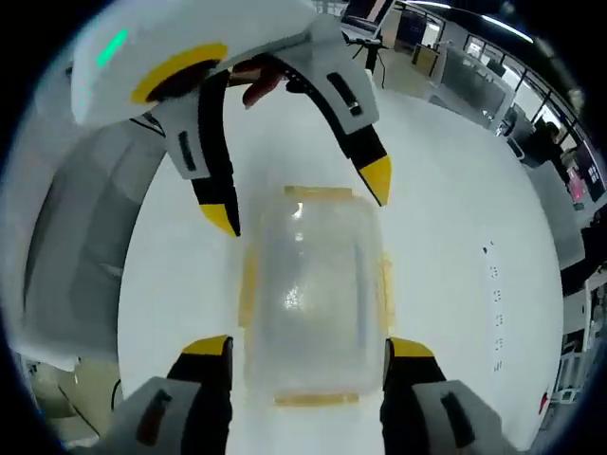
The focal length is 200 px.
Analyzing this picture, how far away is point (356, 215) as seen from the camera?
251 millimetres

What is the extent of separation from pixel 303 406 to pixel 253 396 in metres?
0.055

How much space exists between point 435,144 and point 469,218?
0.186 meters

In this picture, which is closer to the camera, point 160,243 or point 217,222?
point 217,222

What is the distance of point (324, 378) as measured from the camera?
177 millimetres

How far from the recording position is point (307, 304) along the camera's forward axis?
0.208 meters

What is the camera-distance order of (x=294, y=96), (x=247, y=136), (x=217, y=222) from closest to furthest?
(x=217, y=222)
(x=247, y=136)
(x=294, y=96)

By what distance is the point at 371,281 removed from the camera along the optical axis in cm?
21.9

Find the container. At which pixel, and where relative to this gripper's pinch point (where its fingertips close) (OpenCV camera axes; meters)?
(313,294), offset (-0.002, 0.002, 0.085)

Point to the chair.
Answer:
(76, 246)

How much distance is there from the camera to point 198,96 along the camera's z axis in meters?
0.069

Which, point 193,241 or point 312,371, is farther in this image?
point 193,241

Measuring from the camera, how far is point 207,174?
111mm

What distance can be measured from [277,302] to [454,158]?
1.470 feet

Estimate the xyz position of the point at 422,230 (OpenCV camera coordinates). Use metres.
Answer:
(0.165, -0.016, 0.245)

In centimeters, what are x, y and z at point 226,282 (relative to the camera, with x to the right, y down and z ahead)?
(-9.1, 4.6, 21.5)

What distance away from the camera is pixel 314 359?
0.607 ft

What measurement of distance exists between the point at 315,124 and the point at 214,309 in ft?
1.127

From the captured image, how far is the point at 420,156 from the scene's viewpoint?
30.5cm
